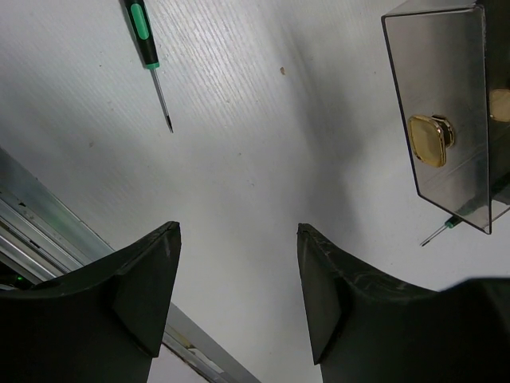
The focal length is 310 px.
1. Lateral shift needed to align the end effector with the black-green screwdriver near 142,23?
66 mm to the left
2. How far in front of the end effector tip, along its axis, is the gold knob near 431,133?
75 mm
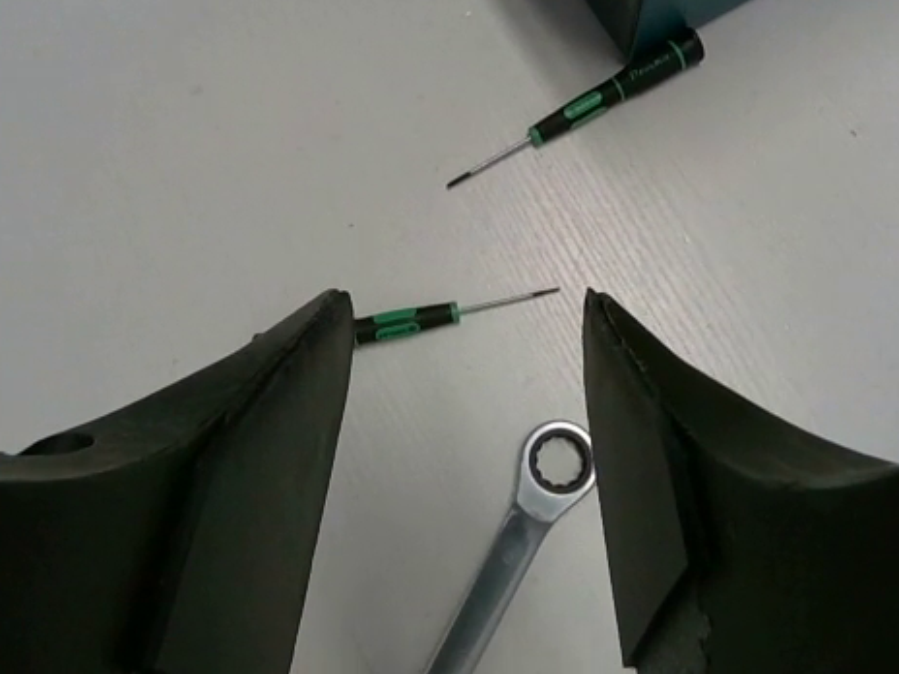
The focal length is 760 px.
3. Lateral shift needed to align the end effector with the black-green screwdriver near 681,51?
97 mm to the right
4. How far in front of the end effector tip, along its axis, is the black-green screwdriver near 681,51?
231 mm
